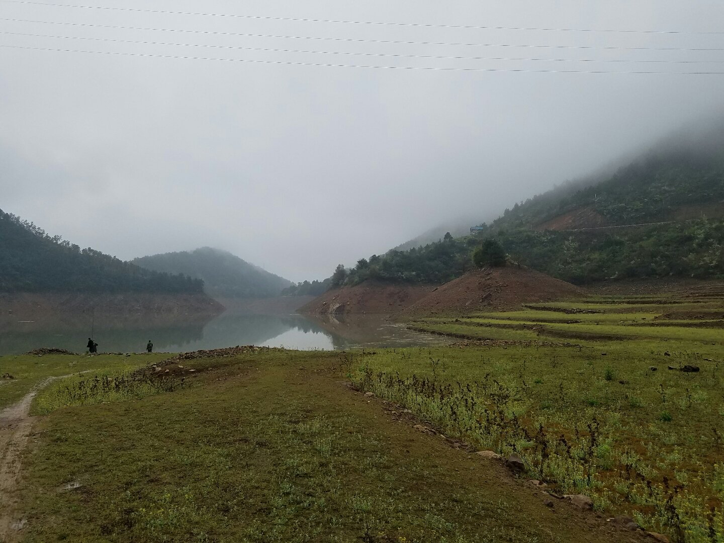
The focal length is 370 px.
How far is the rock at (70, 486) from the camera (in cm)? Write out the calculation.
Edge pixels: (61, 489), (80, 484)
Actual span ≈ 34.4 cm
Span in pixels = √((80 - 61)² + (489 - 484)²) = 20 px
Depth = focal length × actual span / span in pixels = 370 × 34.4 / 20 = 636.4 cm
